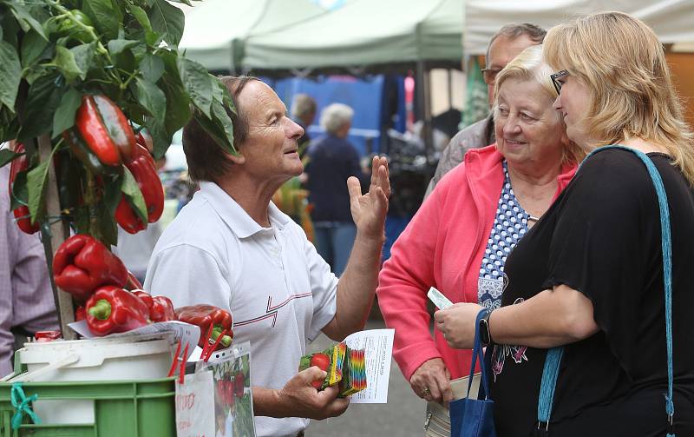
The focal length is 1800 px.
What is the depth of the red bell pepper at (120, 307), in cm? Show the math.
Endpoints: (84, 310), (147, 310)
True span ≈ 10.0 cm
Span in pixels = 147 - 84 = 63 px
Distance = focal length · true span / span in pixels = 1800 · 10.0 / 63 = 285.7 cm
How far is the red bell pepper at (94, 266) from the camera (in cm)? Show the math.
Endpoints: (52, 270), (127, 271)
True span ≈ 12.2 cm
Span in pixels = √((127 - 52)² + (271 - 270)²) = 75 px
Distance = focal length · true span / span in pixels = 1800 · 12.2 / 75 = 292.8 cm
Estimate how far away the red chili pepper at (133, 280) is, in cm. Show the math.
Endpoints: (130, 272), (130, 290)
True span ≈ 3.1 cm
Span in pixels = 290 - 272 = 18 px
Distance = focal length · true span / span in pixels = 1800 · 3.1 / 18 = 310.0 cm
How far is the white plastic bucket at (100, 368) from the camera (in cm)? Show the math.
Endpoints: (7, 382), (168, 372)
True span ≈ 25.6 cm
Span in pixels = √((168 - 7)² + (382 - 372)²) = 161 px
Distance = focal length · true span / span in pixels = 1800 · 25.6 / 161 = 286.2 cm
